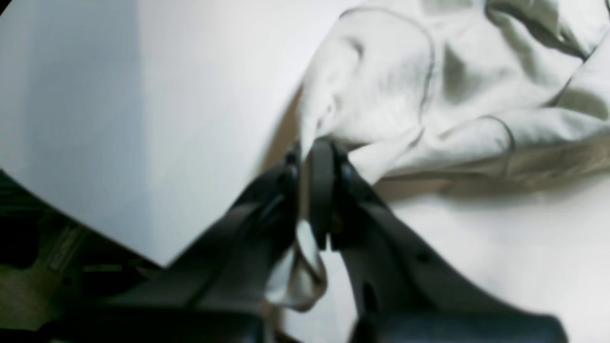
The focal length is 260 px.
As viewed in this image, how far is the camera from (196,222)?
0.470 ft

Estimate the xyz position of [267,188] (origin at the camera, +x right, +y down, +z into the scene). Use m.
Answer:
(-0.014, 0.005, 0.088)

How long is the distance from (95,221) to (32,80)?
90 mm

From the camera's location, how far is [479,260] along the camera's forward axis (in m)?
0.166

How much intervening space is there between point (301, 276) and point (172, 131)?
111 millimetres

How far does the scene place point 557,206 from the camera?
0.178 m

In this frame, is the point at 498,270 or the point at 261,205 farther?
the point at 498,270

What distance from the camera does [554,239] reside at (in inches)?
6.87

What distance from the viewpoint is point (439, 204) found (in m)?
0.168

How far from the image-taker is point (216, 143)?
151mm

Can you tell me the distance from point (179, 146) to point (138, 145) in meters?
0.022

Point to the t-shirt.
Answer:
(404, 95)

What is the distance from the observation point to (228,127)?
0.153m

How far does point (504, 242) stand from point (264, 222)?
17.3 cm

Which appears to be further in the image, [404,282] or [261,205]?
[261,205]

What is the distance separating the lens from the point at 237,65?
16.0cm

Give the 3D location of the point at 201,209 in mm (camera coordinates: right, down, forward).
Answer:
(-61, 20, 145)
